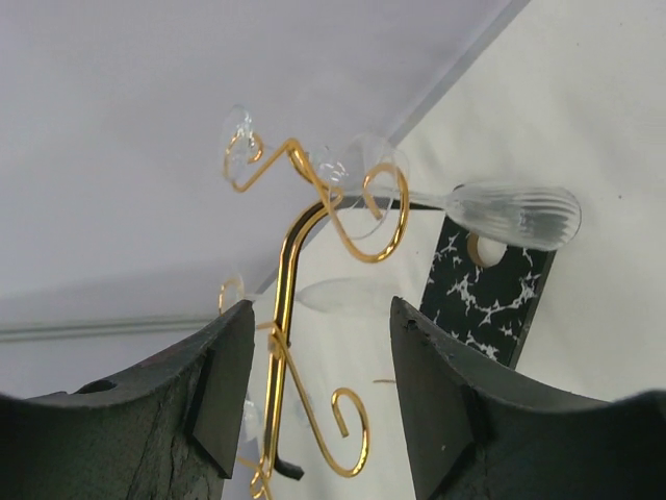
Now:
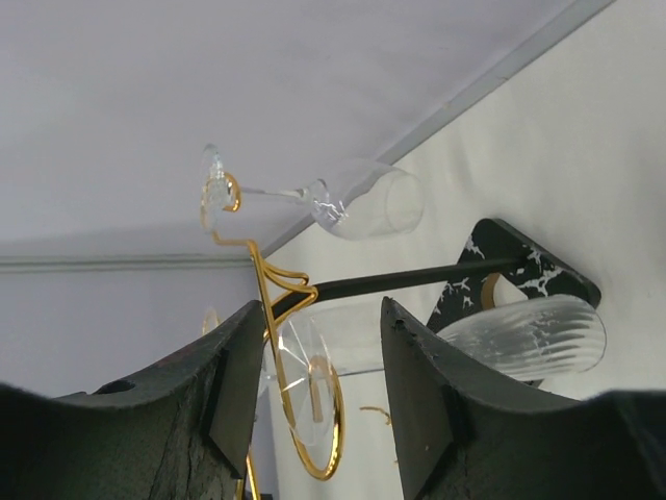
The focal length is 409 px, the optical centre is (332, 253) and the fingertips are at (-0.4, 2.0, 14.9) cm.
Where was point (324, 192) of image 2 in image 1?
[328, 156]
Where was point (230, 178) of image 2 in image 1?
[253, 137]
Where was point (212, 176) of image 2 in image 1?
[239, 133]
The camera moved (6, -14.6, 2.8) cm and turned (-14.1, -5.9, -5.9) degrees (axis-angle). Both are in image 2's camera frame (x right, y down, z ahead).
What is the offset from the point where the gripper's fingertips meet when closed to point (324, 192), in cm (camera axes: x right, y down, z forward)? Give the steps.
In image 1: (328, 156)
Lens distortion: small
Without the rotation = (328, 156) rotated by (14.1, 5.9, 5.9) degrees = (389, 42)
Shift in y = 42 - 192 = -150 px
Pixels from centre = 42 - 253 = -211 px
Depth = (focal length · move down - pixels from centre · move ahead) / shift = (409 · (-14.6) - (-211) · 2.8) / (-150) = (-5971.4 - (-590.8)) / (-150) = -5380.6 / (-150) = 35.9 cm
Right of the camera = (x - centre x) · depth / focal length = (324 - 332) · 35.9 / 409 = -0.7 cm
Down from the camera = (y - centre y) · depth / focal length = (192 - 253) · 35.9 / 409 = -5.4 cm
Offset = (right, down, depth) - fingertips = (-0.7, -5.4, 35.9) - (-0.4, 2.0, 14.9) = (-0.3, -7.4, 21.0) cm
Between the fingers? no
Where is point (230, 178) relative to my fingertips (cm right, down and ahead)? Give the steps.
In image 1: (253, 137)
Lens distortion: small
Without the rotation = (253, 137) rotated by (14.1, 5.9, 5.9) degrees = (309, 14)
Shift in y = 14 - 178 = -164 px
Pixels from centre = 14 - 253 = -239 px
Depth = (focal length · move down - pixels from centre · move ahead) / shift = (409 · (-14.6) - (-239) · 2.8) / (-164) = (-5971.4 - (-669.2)) / (-164) = -5302.2 / (-164) = 32.3 cm
Right of the camera = (x - centre x) · depth / focal length = (230 - 332) · 32.3 / 409 = -8.1 cm
Down from the camera = (y - centre y) · depth / focal length = (178 - 253) · 32.3 / 409 = -5.9 cm
Offset = (right, down, depth) - fingertips = (-8.1, -5.9, 32.3) - (-0.4, 2.0, 14.9) = (-7.7, -7.9, 17.4) cm
Between the fingers? no
